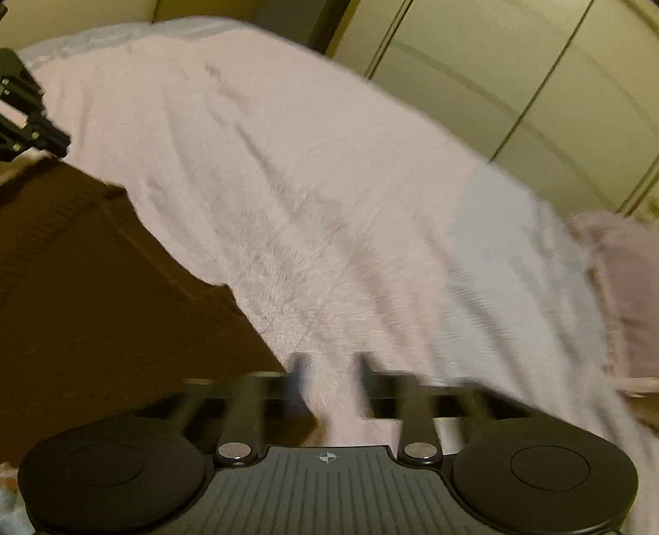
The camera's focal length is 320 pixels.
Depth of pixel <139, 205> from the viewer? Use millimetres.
221 mm from the camera.

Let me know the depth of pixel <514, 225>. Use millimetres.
It's roughly 560 mm from the lens.

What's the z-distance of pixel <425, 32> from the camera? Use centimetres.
It's 141.4 cm away.

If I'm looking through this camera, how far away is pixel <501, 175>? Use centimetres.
Roughly 85.2 cm.

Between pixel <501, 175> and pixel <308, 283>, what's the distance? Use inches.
The distance is about 34.7 in.

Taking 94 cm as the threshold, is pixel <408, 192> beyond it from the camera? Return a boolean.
False

